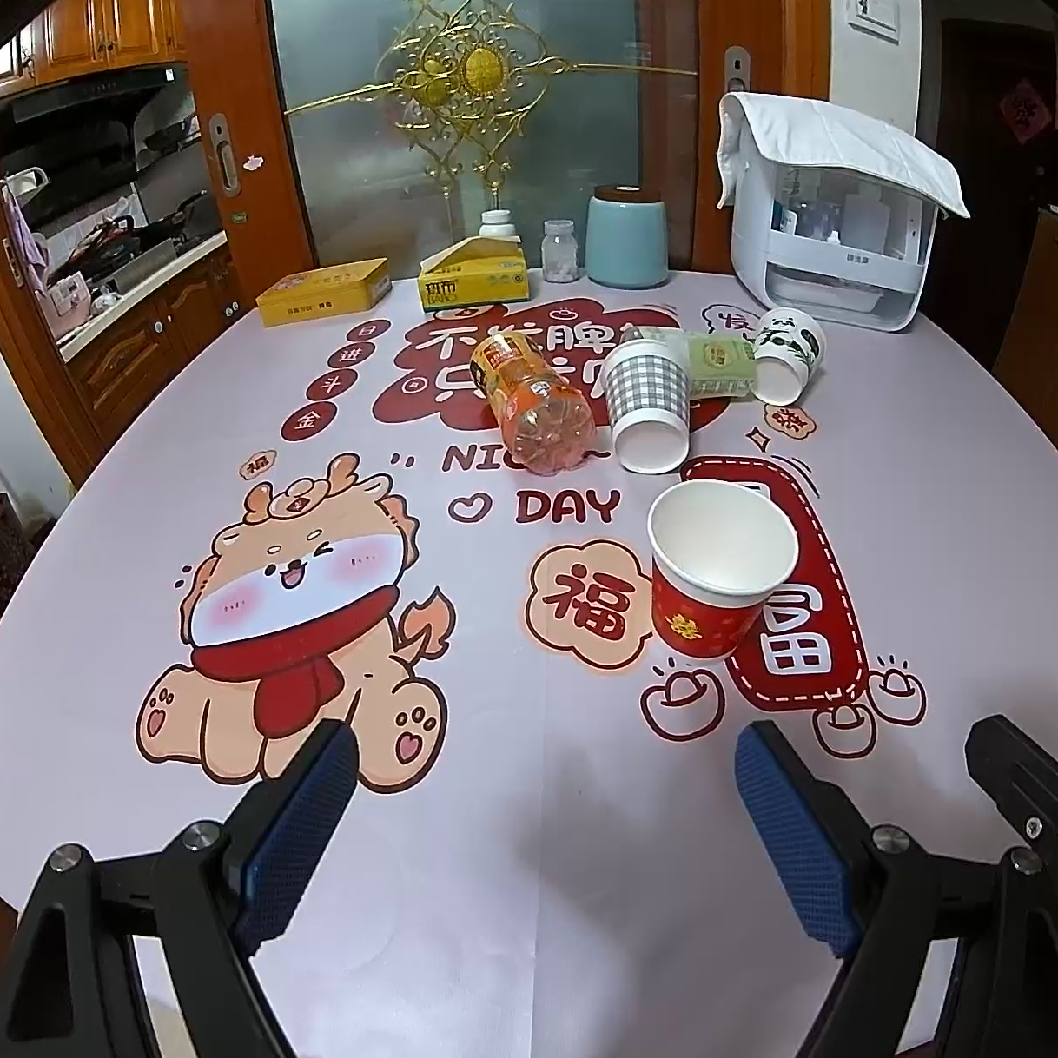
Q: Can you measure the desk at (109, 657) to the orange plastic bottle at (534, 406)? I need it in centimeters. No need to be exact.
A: approx. 36 centimeters
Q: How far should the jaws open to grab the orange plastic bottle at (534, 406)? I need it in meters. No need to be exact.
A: approx. 0.06 meters
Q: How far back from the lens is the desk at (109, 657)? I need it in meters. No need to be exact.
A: approx. 0.29 meters
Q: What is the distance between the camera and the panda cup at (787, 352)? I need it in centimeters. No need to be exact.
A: approx. 40 centimeters
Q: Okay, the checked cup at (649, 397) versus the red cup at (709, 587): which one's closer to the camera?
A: the red cup
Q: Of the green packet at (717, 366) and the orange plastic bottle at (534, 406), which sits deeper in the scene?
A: the green packet
